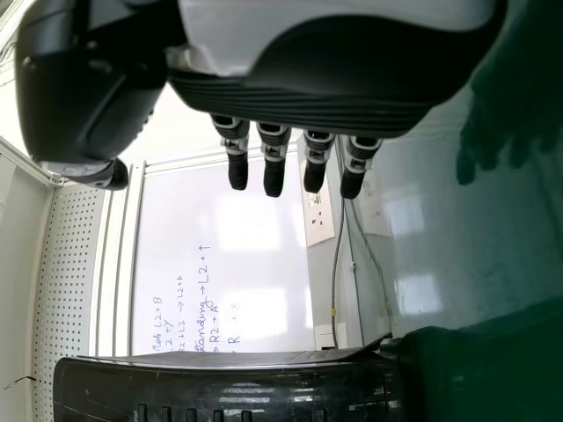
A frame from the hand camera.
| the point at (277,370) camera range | 7 in |
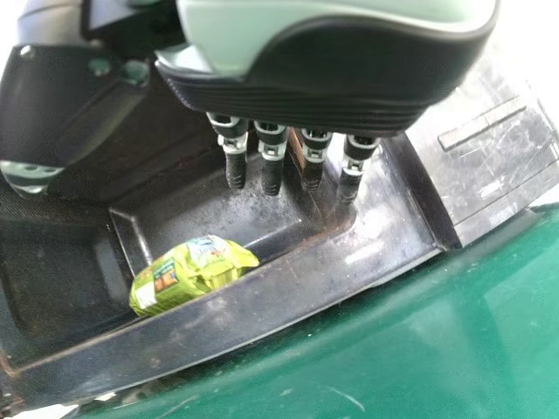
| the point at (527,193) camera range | 6 in |
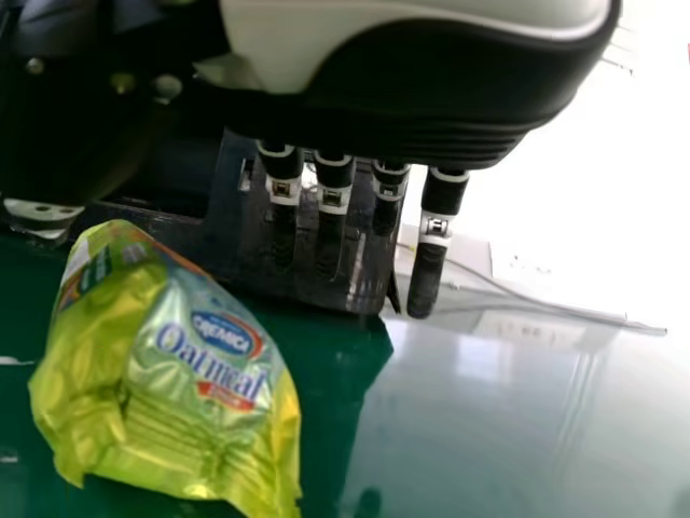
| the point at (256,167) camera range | 10 in |
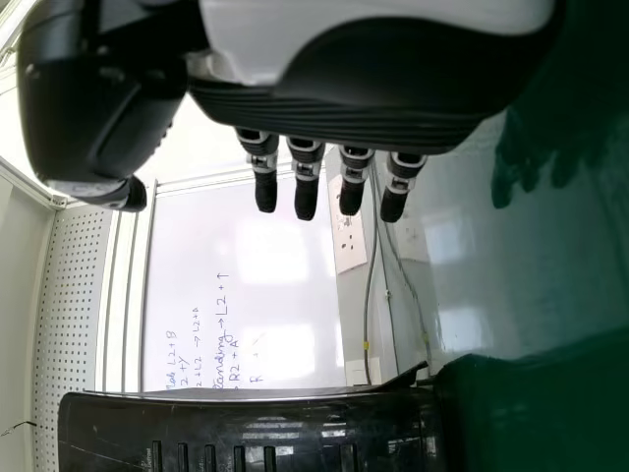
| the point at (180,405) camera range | 7 in |
